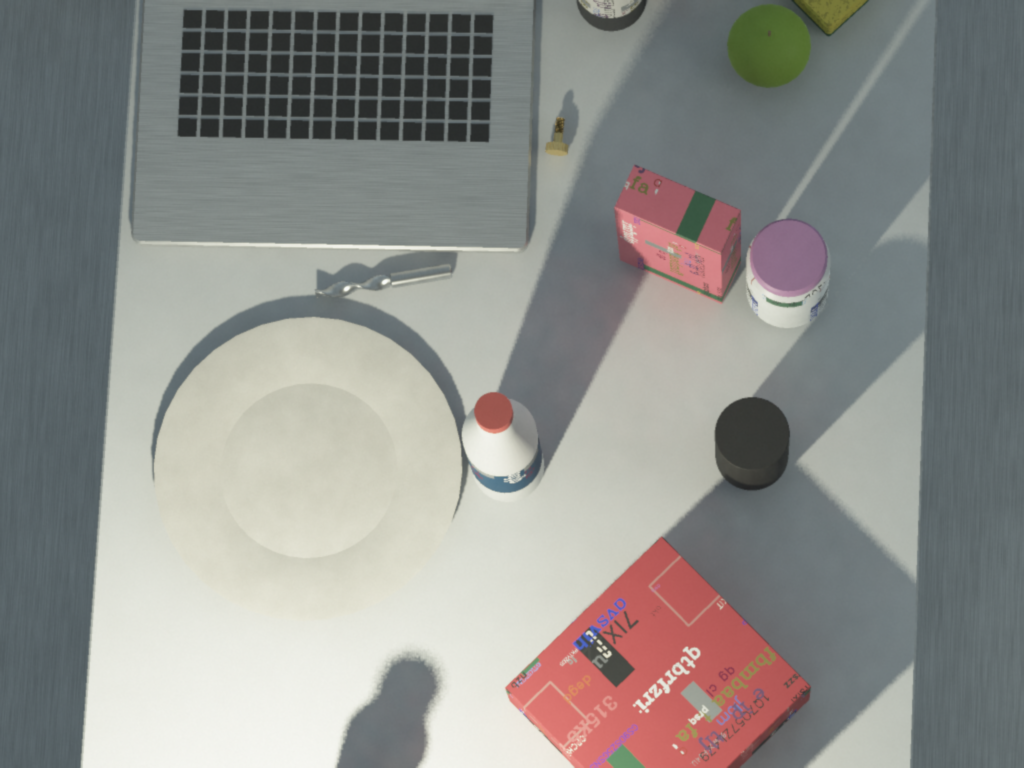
Q: Distance of the jar located at column 787, row 273 from the lens in meters?
A: 3.62 m or so.
Q: Depth to the bottle located at column 503, row 448, please. Measure in meters.
A: It's roughly 3.56 m from the lens.
Q: i need the depth for pixel column 285, row 559
Measure in meters.
A: It's roughly 3.71 m from the lens.
